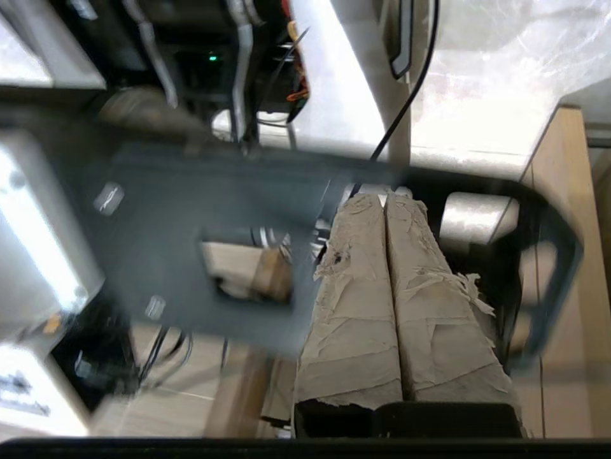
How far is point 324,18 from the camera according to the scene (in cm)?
46.9

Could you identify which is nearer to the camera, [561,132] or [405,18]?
[405,18]

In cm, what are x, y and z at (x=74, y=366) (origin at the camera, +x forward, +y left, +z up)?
(36.5, 19.6, -11.6)

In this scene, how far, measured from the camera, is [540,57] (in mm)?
683

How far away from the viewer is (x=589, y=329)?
51.2 cm

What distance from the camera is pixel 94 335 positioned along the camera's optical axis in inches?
14.59

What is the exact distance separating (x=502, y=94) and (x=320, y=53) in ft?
1.490

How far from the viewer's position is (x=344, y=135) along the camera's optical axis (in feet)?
2.032

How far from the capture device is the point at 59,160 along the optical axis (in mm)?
268

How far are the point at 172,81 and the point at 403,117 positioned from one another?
0.359 m

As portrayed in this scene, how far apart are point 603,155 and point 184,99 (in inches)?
31.69

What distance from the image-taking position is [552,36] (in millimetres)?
643

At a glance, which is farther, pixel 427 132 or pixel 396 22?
pixel 427 132

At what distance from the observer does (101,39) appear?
0.623 meters

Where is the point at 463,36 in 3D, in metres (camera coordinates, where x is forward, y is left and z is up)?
(0.688, -0.277, 0.340)

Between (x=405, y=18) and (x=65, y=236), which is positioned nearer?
(x=65, y=236)

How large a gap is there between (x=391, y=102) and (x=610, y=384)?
18.40 inches

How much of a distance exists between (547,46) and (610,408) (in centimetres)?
57.5

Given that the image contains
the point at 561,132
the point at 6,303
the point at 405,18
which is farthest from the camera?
the point at 561,132

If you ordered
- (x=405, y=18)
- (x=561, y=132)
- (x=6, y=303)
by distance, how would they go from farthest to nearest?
(x=561, y=132), (x=405, y=18), (x=6, y=303)

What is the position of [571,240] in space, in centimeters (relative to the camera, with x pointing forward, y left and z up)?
(18.0, -12.6, -0.5)

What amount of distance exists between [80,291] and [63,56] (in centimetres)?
46.4

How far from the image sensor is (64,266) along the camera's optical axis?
305 mm
